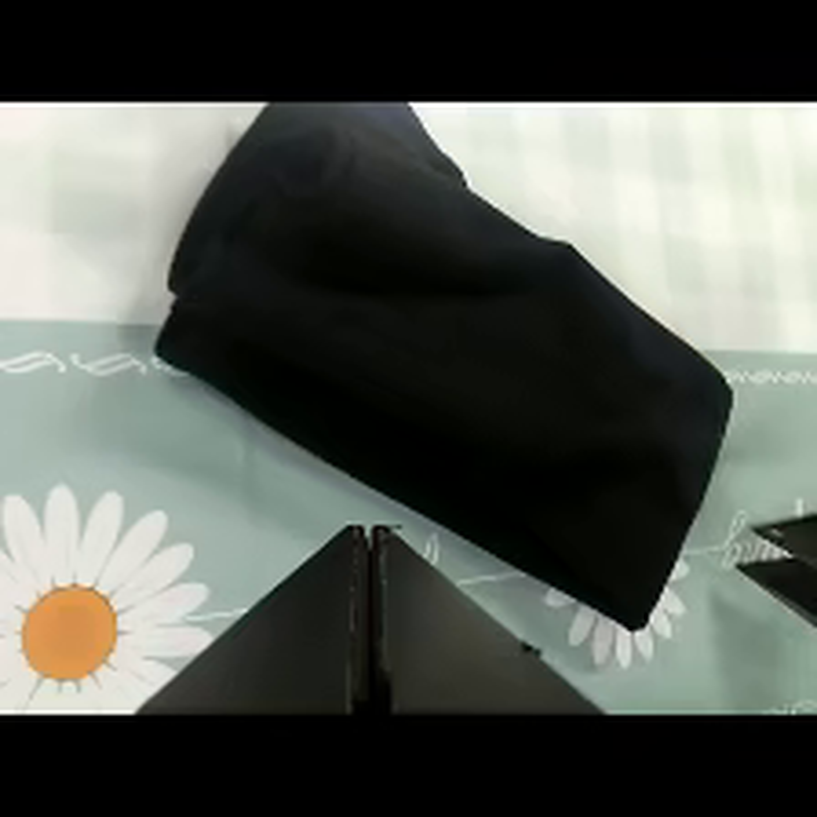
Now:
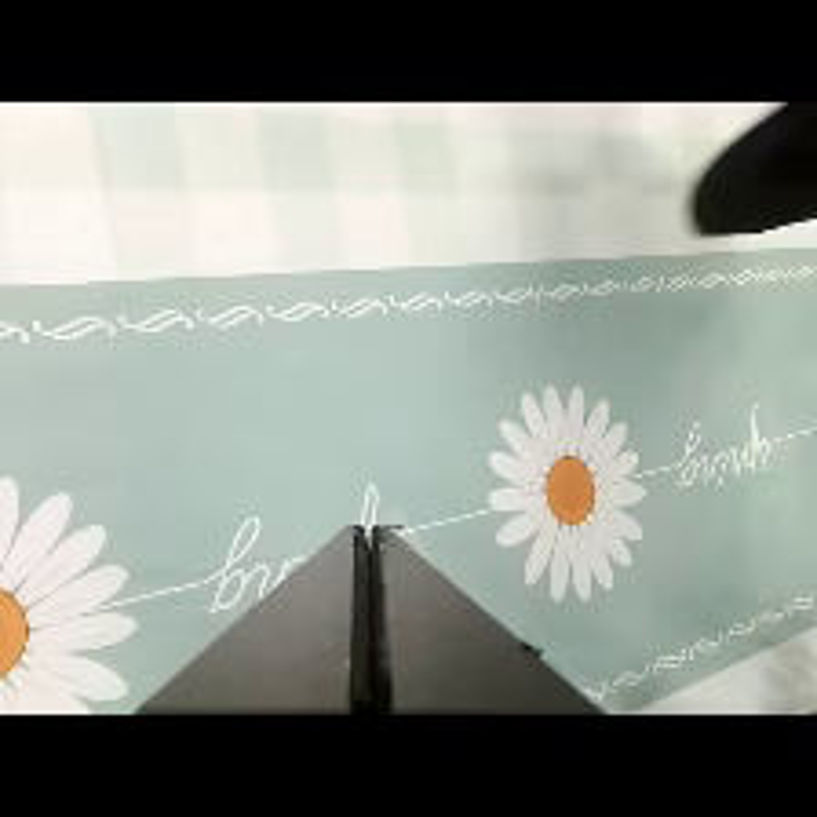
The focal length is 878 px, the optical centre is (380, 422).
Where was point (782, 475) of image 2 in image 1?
out of view
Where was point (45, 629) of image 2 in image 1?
[131, 634]
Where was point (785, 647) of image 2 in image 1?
out of view
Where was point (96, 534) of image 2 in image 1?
[185, 551]
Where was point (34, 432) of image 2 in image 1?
[141, 452]
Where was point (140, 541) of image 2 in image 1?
[222, 562]
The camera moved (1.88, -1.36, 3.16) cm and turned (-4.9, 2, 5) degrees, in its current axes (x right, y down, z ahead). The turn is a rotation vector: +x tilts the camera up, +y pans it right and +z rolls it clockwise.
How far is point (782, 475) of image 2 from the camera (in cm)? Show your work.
Match in image 1: out of view, so can't triangulate
Depth ≈ 59.4 cm
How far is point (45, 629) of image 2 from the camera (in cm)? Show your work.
Match in image 1: (131, 634)
Lens distortion: small
Corrected for the turn = (131, 634) rotated by (4.9, -2, -5) degrees = (118, 580)
Shift in x = 118 − 45 = 73 px
Pixels from centre = 118 − 380 = -262 px
Depth = (focal length × move right − pixels from centre × move ahead) / shift = (878 × 1.88 − (-262) × 3.16) / 73 = (1650.64 − (-827.92)) / 73 = 2478.56 / 73 = 34.0 cm
